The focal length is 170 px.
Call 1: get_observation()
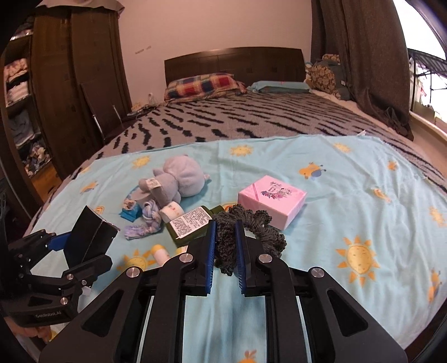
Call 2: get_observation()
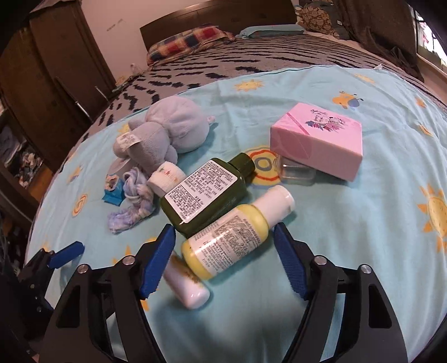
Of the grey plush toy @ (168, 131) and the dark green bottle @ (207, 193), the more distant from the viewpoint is the grey plush toy.
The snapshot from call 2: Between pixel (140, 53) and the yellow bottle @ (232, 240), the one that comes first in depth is the yellow bottle @ (232, 240).
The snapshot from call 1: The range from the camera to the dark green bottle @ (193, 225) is 215 mm.
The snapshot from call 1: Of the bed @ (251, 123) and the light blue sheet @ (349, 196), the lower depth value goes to the light blue sheet.
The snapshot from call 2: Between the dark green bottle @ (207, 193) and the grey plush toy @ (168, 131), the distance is 80 mm.
